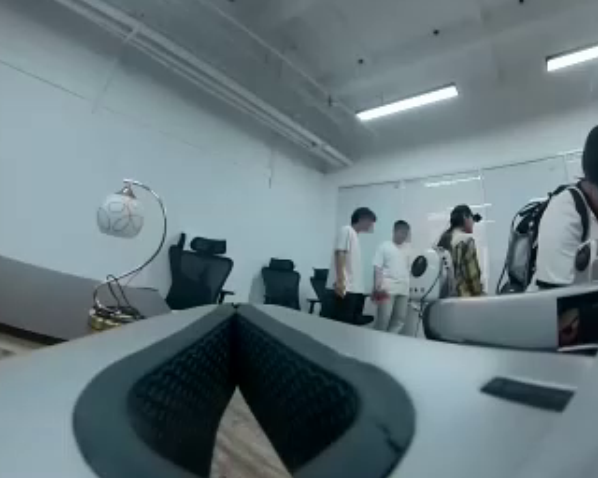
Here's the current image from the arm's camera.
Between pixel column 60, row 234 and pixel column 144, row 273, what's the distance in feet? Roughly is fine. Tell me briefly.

Around 3 ft.

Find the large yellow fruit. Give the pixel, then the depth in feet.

I don't see any large yellow fruit in this image.

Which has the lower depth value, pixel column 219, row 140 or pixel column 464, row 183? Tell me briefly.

Pixel column 219, row 140.

